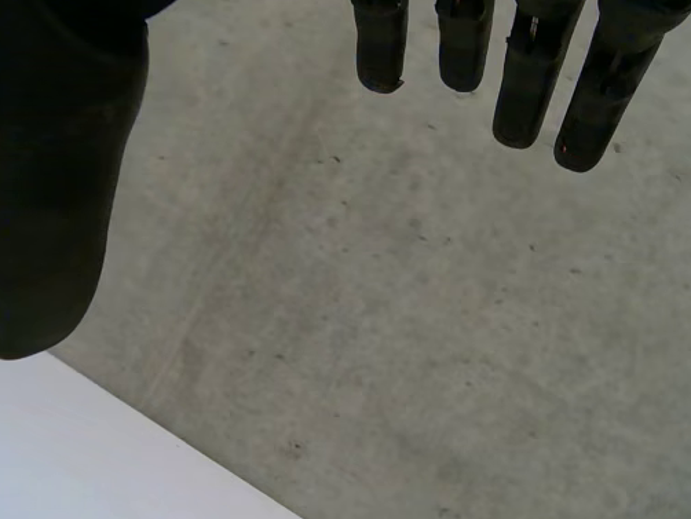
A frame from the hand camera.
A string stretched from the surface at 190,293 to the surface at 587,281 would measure 20 in.
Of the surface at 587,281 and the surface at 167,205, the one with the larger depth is the surface at 167,205.
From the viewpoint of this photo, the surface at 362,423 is 27 in away.
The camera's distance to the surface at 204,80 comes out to 29 in.
